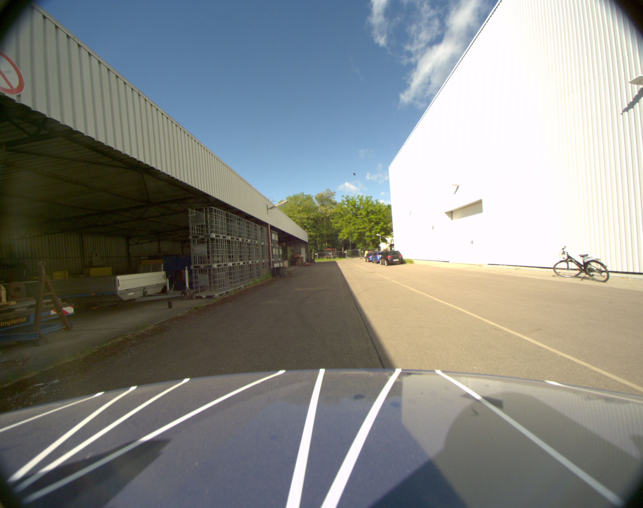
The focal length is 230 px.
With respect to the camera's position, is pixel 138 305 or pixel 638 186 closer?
pixel 138 305

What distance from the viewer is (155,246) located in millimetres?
23992

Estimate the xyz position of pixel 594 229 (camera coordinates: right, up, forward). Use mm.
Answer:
(10230, 1026, 8517)

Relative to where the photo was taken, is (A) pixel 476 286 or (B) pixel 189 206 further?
(B) pixel 189 206

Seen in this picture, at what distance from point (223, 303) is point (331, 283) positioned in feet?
19.1

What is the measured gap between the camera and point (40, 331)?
13.2 ft

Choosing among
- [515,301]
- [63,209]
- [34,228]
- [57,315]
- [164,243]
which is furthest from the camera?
[164,243]

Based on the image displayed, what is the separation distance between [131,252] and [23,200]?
41.8 feet

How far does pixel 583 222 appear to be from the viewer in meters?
8.85

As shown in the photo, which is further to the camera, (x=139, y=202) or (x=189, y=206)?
(x=189, y=206)

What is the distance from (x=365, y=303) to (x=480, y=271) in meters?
9.41

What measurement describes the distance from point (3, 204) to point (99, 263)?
6.09 meters

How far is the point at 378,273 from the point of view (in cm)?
1717

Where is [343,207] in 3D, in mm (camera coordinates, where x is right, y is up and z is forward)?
(4827, 11169, 51556)

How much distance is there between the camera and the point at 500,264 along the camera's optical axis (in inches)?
525

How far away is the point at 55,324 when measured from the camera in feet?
13.6

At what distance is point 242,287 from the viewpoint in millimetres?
11141

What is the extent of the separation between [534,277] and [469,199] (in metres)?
8.18

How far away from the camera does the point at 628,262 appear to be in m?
7.56

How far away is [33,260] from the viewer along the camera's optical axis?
14141mm

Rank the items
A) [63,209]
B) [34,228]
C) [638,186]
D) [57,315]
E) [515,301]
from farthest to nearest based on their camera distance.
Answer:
[34,228] > [63,209] > [638,186] > [515,301] > [57,315]

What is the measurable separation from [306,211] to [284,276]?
128 ft

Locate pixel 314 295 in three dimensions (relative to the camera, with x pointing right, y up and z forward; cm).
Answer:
(-35, -159, 933)
